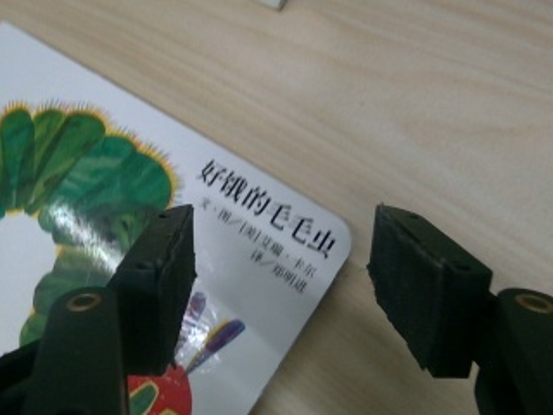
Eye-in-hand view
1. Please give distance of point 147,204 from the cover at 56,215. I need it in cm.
4.3
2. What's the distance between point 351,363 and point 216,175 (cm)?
8.4
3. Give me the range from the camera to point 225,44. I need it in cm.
16.5
